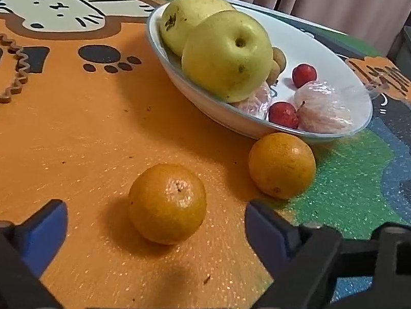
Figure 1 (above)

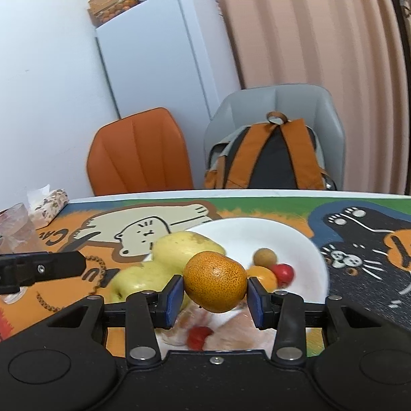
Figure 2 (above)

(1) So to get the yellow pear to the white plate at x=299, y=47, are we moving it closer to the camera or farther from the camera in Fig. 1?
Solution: Farther.
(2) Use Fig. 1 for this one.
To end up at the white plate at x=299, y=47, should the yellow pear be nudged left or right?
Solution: Right.
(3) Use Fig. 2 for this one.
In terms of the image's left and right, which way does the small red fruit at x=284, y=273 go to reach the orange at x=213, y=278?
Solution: Left.
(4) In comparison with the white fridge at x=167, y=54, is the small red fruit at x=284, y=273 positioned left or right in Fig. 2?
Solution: Right.
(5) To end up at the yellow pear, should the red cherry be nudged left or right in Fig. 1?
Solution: Left.
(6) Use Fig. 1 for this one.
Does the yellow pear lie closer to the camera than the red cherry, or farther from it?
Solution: Closer.
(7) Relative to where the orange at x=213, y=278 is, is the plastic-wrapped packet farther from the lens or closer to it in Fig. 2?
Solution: Farther.
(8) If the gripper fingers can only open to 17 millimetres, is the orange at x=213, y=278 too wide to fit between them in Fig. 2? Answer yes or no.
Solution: Yes.
